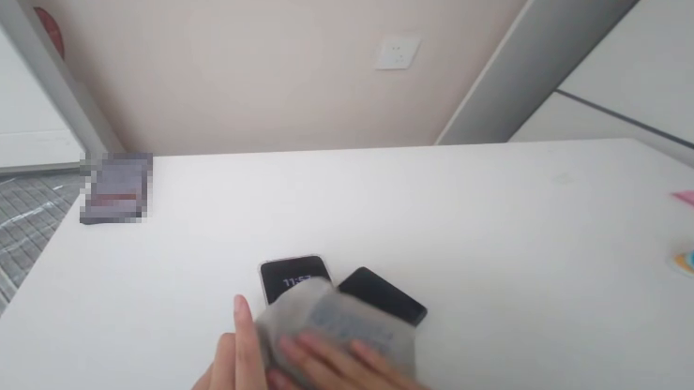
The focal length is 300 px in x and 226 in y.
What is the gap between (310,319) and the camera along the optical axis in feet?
0.90

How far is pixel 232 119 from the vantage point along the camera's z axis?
72.0cm

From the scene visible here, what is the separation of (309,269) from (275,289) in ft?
0.14

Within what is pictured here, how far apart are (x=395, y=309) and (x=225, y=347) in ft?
0.50

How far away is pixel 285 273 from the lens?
31.6 centimetres

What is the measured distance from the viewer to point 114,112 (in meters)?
0.58

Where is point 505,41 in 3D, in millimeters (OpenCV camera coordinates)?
(357, -481, 783)

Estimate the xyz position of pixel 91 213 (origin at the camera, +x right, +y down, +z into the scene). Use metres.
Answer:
(-0.319, 0.035, 0.310)

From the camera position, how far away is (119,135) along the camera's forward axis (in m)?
0.62

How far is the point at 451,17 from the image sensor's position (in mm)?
766

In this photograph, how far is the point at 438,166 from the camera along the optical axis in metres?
0.48

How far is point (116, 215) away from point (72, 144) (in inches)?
15.44

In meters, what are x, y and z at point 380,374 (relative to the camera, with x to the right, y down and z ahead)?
(0.019, 0.174, 0.255)

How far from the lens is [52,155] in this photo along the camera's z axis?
1.636 ft

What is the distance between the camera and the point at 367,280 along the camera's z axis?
1.047ft

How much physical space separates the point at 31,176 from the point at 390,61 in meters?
0.97

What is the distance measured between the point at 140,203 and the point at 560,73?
897 mm

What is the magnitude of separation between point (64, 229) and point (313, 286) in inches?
12.47
